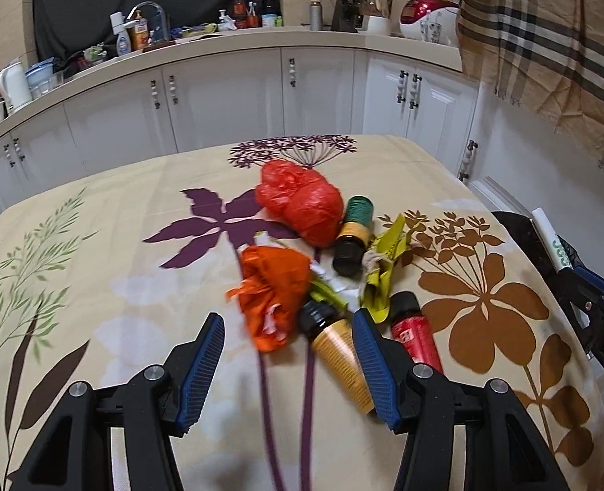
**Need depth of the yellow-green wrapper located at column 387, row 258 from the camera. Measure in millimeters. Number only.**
174

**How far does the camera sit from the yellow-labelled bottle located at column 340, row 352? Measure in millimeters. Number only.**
132

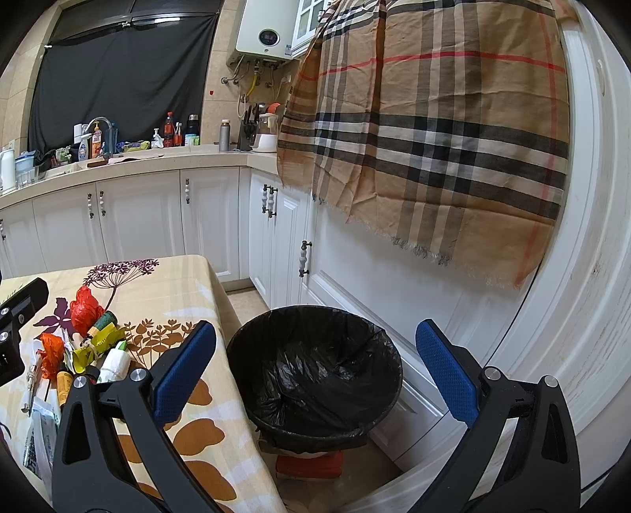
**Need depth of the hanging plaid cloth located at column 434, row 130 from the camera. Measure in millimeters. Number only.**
288

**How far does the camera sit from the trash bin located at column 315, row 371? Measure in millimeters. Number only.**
453

